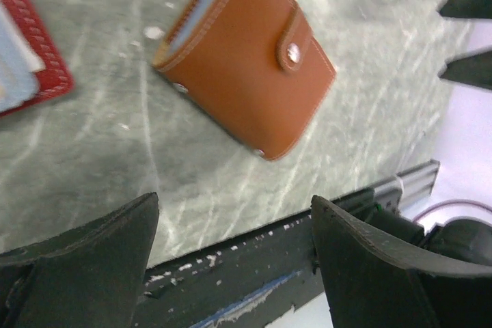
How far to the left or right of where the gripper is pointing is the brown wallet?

Right 0.3 cm.

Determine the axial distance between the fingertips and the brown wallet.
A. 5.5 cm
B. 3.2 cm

A

